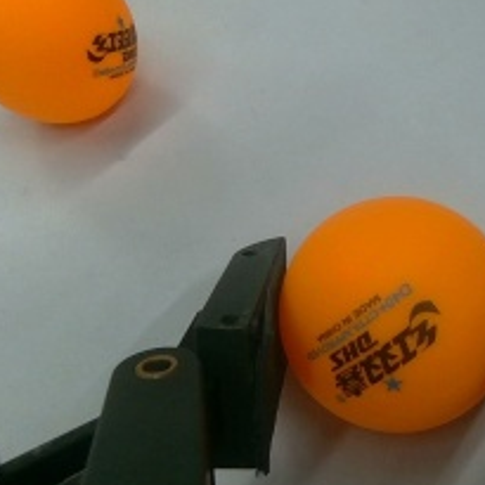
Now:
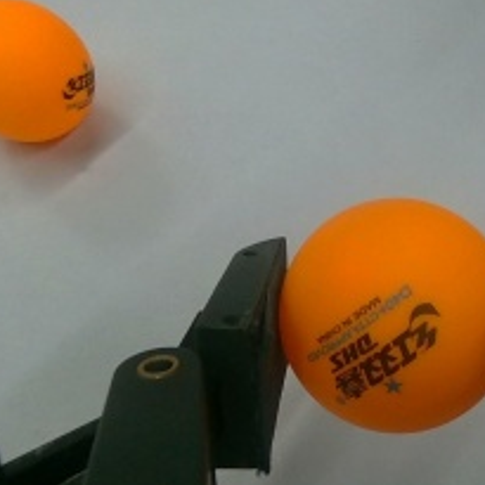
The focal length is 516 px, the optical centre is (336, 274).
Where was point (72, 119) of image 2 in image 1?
[106, 92]
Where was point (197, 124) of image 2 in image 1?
[263, 99]
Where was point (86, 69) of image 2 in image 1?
[121, 26]
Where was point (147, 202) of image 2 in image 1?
[195, 196]
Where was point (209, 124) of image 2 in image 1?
[278, 99]
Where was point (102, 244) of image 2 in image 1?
[134, 250]
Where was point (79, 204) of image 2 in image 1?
[111, 199]
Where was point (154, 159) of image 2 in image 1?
[208, 143]
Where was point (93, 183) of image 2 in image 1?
[131, 173]
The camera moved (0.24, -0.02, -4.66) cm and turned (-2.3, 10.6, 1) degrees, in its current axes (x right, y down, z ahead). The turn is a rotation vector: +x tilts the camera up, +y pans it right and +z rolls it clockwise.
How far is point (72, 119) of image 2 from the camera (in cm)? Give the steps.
Same point in image 1: (106, 92)
Lens distortion: small
Without the rotation = (106, 92) rotated by (2.3, -10.6, -1) degrees = (-29, 52)
Shift in x = -29 - 72 = -101 px
Pixels from centre = -29 - 336 = -365 px
Depth = (focal length * move right - pixels from centre * move ahead) / shift = (516 * 0.24 - (-365) * (-4.66)) / (-101) = (123.84 - 1700.9) / (-101) = -1577.06 / (-101) = 15.6 cm
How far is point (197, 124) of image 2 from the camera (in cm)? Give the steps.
Same point in image 1: (263, 99)
Lens distortion: small
Without the rotation = (263, 99) rotated by (2.3, -10.6, -1) degrees = (156, 69)
Shift in y = 69 - 124 = -55 px
Pixels from centre = 69 - 274 = -205 px
Depth = (focal length * move down - pixels from centre * move ahead) / shift = (516 * (-0.02) - (-205) * (-4.66)) / (-55) = (-10.32 - 955.3) / (-55) = -965.62 / (-55) = 17.6 cm
